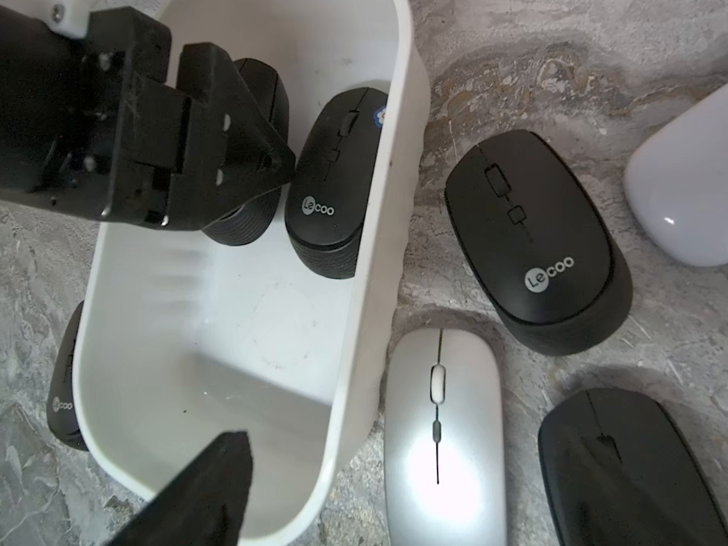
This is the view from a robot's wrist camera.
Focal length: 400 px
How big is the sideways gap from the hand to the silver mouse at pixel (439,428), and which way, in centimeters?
right 1.4 centimeters
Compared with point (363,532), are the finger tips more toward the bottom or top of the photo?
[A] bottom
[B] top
[B] top
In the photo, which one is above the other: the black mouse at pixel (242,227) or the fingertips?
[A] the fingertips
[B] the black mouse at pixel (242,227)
[B] the black mouse at pixel (242,227)
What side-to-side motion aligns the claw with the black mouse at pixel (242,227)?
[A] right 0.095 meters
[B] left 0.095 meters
[B] left 0.095 meters
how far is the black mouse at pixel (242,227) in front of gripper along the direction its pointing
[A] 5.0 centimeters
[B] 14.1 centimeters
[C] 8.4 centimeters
[B] 14.1 centimeters
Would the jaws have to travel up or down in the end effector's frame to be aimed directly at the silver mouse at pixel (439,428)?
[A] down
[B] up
[A] down
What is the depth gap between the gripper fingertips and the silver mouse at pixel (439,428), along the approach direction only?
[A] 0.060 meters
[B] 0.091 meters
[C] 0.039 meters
[A] 0.060 meters
